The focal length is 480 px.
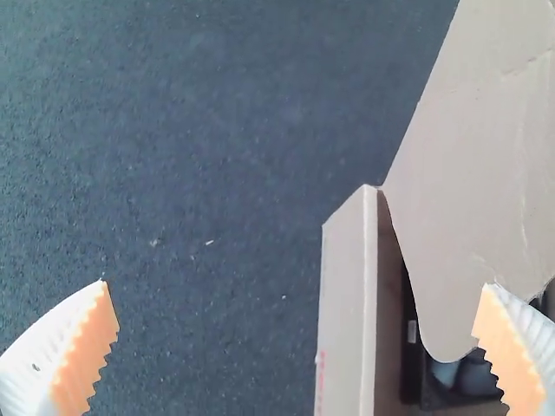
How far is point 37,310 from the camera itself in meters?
0.24

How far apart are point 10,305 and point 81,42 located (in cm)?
18.3

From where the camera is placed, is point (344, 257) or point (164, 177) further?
point (164, 177)

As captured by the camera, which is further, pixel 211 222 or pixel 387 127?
pixel 387 127

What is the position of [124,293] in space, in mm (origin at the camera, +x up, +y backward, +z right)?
(-43, -251, -99)

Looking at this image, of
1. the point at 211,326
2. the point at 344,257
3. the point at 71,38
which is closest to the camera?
the point at 344,257

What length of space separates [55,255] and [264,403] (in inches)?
5.86

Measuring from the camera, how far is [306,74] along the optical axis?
0.30m

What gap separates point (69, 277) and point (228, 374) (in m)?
0.11

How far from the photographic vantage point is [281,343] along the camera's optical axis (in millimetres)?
262

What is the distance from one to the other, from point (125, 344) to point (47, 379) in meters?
0.17

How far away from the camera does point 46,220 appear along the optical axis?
25.1cm

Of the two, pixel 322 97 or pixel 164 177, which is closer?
pixel 164 177

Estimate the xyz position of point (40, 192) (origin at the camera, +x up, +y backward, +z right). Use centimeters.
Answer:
(1.5, -25.3, -15.9)

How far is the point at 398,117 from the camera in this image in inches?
12.22

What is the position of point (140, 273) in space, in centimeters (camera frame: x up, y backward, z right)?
(-3.2, -25.6, -9.0)

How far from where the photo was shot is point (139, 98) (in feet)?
0.92

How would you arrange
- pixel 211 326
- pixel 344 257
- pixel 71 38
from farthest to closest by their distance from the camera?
pixel 71 38 > pixel 211 326 > pixel 344 257

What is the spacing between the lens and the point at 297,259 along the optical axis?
275 mm

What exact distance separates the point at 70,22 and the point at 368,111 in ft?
0.74

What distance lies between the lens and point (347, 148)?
11.71 inches

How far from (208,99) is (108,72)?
0.07 meters

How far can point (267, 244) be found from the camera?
0.27 meters
